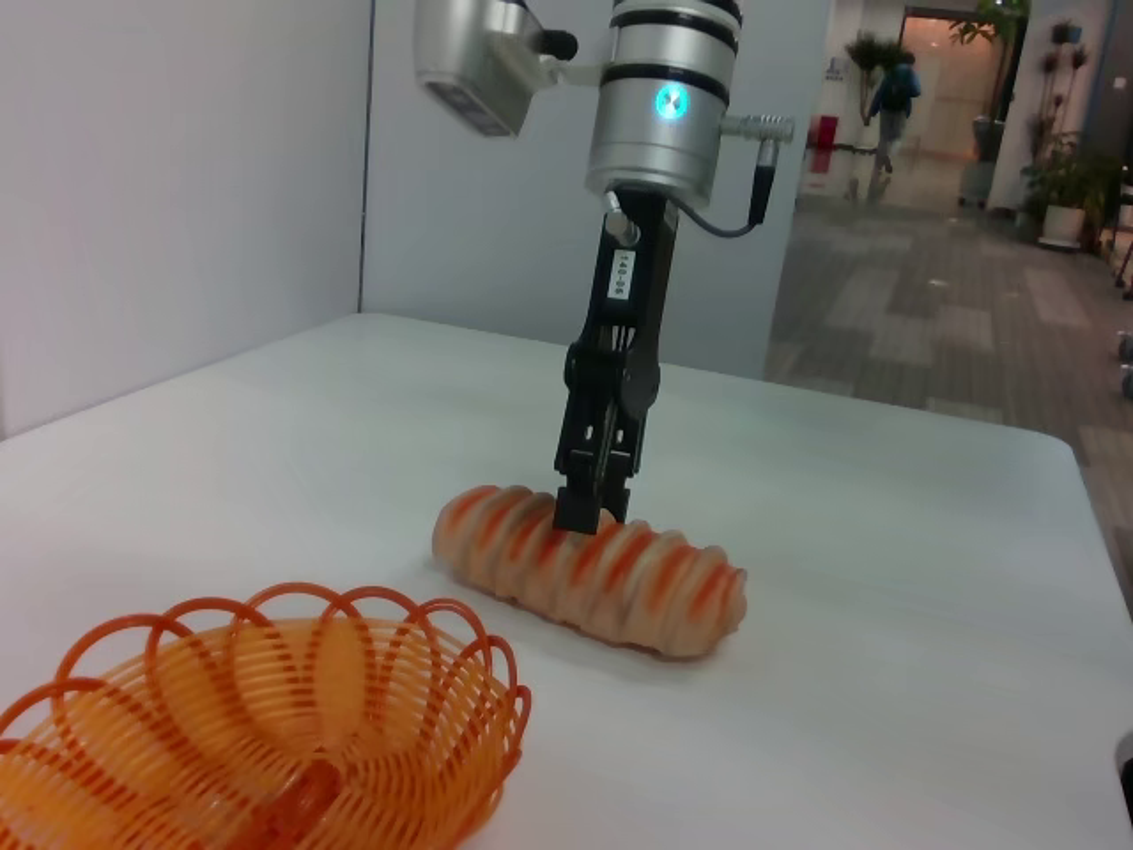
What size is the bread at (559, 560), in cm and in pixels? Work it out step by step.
Physical span: about 14.0 cm
Edges: (438, 523), (742, 618)
Span in the image = sqrt((742 - 438)^2 + (618 - 523)^2) = 318 px
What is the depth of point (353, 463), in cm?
59.9
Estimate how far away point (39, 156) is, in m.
0.570
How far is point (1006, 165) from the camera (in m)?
4.528
